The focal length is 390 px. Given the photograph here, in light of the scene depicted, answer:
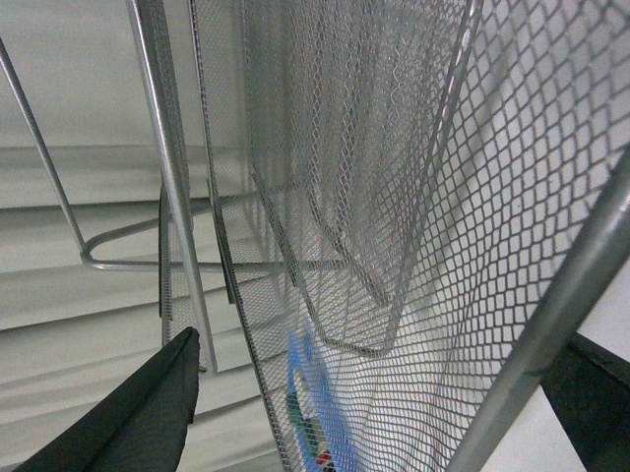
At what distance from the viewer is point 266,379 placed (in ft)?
0.888

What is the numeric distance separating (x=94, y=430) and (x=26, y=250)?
501mm

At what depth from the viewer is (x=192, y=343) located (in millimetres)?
95

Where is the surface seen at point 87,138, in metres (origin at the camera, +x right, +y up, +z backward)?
(-0.261, 0.118, -0.444)

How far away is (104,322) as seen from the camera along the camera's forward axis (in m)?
0.592

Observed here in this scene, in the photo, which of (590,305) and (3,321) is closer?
(590,305)

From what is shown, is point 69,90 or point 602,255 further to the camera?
point 69,90

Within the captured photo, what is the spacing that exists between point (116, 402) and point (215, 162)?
458 mm

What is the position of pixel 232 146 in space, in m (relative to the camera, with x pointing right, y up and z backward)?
(-0.106, 0.122, -0.503)

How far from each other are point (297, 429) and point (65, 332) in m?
0.489

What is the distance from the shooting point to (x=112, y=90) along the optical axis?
42.6 cm

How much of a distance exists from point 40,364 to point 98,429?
0.655m

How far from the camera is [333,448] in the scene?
22.6cm

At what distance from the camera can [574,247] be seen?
0.258 feet

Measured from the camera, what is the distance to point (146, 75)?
0.139 meters

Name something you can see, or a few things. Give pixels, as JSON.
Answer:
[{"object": "rack", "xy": [395, 196]}]

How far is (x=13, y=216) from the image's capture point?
45.7cm

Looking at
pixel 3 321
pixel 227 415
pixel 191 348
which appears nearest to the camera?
pixel 191 348
